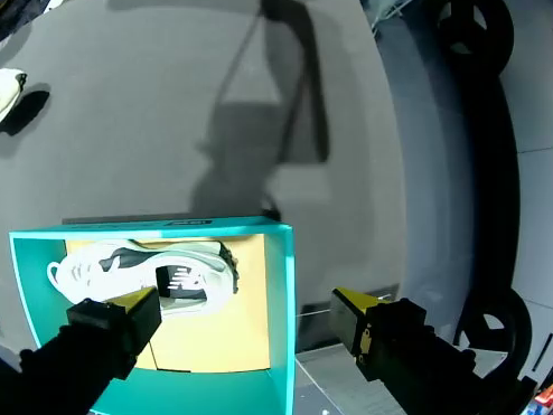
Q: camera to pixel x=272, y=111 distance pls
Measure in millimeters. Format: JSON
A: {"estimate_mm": 368}
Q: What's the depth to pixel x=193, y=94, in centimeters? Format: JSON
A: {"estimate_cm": 34.0}
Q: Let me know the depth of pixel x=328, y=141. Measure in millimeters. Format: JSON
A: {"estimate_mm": 388}
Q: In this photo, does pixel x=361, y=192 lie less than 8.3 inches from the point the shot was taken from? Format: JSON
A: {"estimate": false}
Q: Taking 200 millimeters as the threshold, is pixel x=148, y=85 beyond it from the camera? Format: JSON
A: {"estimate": true}
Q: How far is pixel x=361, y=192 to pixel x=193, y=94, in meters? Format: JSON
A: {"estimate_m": 0.332}
